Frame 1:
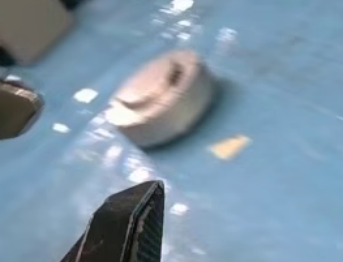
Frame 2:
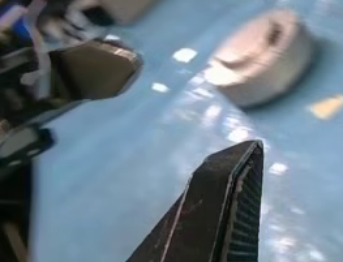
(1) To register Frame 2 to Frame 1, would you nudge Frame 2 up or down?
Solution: Down.
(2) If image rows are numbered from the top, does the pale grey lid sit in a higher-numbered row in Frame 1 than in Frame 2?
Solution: Yes.
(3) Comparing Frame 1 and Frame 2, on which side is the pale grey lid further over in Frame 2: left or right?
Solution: Right.
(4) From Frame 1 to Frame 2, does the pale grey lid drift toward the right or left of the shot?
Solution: Right.
